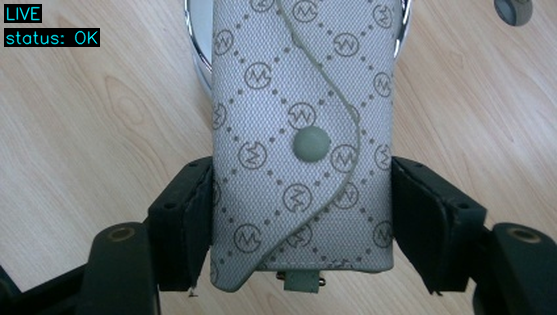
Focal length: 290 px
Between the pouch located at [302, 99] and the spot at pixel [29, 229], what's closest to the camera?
Between the pouch located at [302, 99] and the spot at pixel [29, 229], the one more in the foreground is the pouch located at [302, 99].

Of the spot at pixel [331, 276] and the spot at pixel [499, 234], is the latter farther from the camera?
no

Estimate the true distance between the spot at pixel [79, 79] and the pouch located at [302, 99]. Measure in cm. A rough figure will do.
The vector from the spot at pixel [79, 79] to the pouch located at [302, 99] has a length of 21 cm.

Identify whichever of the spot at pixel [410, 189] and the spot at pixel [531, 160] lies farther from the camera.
Depth comparison of the spot at pixel [410, 189] and the spot at pixel [531, 160]: the farther is the spot at pixel [531, 160].

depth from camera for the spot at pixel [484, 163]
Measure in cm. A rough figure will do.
The spot at pixel [484, 163] has a depth from the camera of 28 cm.

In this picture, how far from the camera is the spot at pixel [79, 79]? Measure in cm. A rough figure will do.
The spot at pixel [79, 79] has a depth from the camera of 22 cm.

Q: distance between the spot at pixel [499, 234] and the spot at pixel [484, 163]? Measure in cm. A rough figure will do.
Measured in 3D, the distance from the spot at pixel [499, 234] to the spot at pixel [484, 163] is 27 cm.

